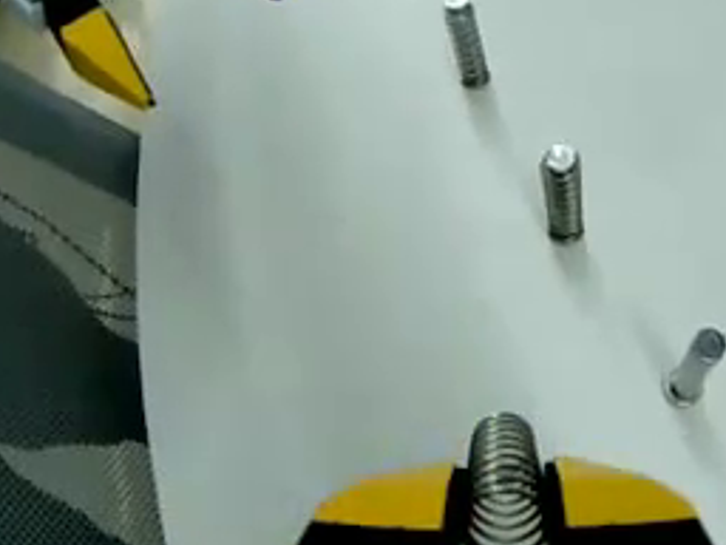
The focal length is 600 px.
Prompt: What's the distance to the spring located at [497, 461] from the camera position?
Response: 12.0 cm

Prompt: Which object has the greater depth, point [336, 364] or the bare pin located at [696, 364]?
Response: point [336, 364]

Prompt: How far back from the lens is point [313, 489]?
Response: 24.5 cm

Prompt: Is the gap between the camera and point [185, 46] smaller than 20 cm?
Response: no

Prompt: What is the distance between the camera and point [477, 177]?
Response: 28.4 cm

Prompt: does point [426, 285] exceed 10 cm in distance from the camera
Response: yes

